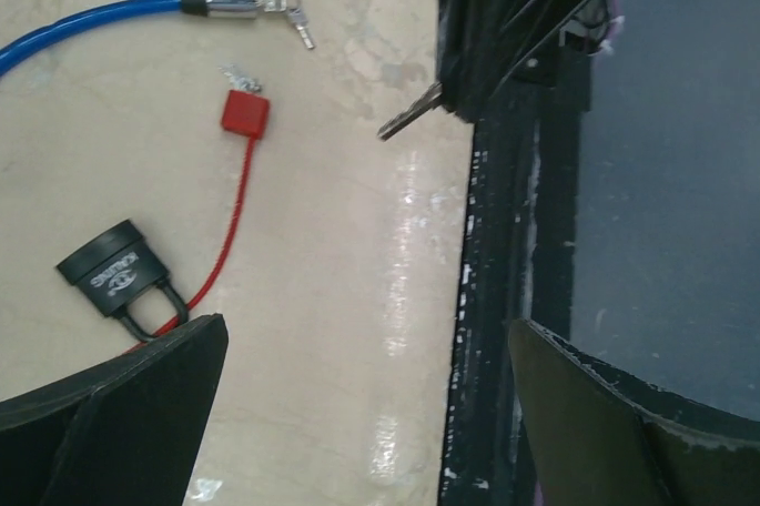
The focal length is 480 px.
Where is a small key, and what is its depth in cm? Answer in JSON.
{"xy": [296, 18], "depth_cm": 42.1}
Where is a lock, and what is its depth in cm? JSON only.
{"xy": [114, 267], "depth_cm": 32.4}
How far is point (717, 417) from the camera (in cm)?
7.7
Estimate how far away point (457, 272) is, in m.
0.428
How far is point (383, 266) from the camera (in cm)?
40.9
